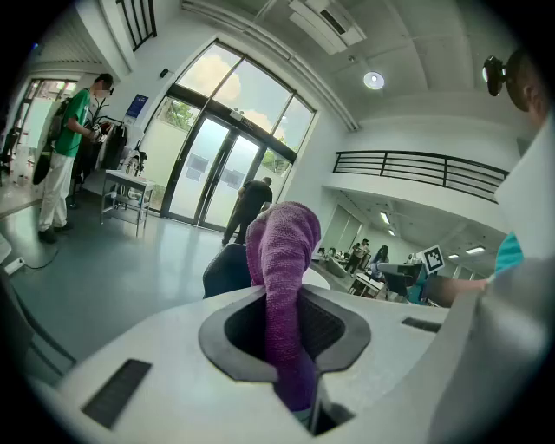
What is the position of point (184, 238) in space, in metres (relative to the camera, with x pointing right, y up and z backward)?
(-1.674, -0.326, -2.012)

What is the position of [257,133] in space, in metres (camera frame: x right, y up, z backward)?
(-0.499, 2.036, -2.764)

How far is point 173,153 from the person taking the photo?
2.030 meters

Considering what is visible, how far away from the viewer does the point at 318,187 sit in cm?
386.3

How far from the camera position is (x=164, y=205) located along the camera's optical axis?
218.8 cm

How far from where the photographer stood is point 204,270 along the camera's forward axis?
154.1 centimetres

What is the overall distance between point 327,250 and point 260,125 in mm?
5082

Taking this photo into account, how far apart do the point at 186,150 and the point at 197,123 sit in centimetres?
60.2

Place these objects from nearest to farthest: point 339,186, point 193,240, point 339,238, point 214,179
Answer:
point 193,240 < point 214,179 < point 339,186 < point 339,238

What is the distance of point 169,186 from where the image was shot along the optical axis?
216.0 cm

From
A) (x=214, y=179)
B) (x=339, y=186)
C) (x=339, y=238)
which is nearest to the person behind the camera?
(x=214, y=179)

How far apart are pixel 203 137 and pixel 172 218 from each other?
6.032 ft

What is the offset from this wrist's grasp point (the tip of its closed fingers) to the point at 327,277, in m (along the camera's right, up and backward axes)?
(1.483, -1.750, -3.608)

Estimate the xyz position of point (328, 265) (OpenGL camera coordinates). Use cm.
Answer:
(183.3, -172.4, -456.9)

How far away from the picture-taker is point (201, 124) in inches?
83.59

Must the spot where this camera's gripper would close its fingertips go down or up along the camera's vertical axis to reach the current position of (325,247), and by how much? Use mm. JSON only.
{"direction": "down", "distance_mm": 1114}

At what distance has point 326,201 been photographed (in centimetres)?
424.2

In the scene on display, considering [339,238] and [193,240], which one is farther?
[339,238]

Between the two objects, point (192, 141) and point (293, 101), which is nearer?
point (192, 141)

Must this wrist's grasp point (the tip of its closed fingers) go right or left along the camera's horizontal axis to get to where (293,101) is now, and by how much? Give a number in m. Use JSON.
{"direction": "right", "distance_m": 0.401}

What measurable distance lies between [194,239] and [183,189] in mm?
1129

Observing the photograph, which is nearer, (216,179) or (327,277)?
(216,179)

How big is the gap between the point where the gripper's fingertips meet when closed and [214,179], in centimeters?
305.4

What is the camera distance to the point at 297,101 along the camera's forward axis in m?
3.000

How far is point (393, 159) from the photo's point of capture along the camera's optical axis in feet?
7.879

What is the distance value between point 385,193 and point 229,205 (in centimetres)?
360.8

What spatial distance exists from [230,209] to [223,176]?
790 mm
